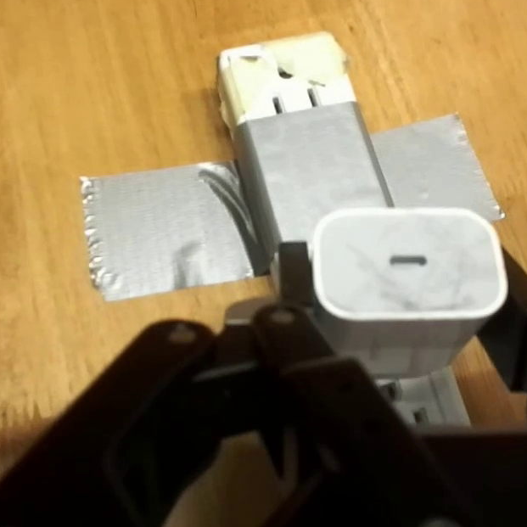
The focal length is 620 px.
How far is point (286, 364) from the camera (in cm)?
10.5
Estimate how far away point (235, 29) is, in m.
0.26
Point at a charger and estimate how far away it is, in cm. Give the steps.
Pixel: (410, 294)
Edge pixels: (312, 296), (507, 285)
Span in pixels = sqrt((507 - 312)^2 + (296 - 285)^2) = 195 px
Real span ≈ 4.4 cm
Distance = focal length * real span / span in pixels = 620 * 4.4 / 195 = 14.0 cm
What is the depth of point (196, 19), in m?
0.26
